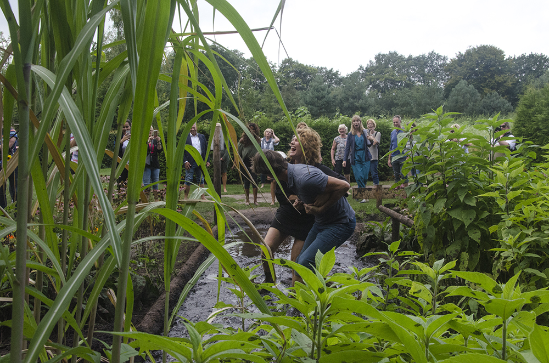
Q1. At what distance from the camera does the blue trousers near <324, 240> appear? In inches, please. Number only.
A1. 163.9

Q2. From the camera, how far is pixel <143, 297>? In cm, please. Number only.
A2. 434.6

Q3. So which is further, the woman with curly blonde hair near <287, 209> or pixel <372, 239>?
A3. pixel <372, 239>

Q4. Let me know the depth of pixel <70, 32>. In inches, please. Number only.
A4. 72.7

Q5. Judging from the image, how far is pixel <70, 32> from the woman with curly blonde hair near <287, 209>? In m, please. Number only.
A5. 3.137

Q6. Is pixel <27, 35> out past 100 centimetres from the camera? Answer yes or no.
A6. Yes.

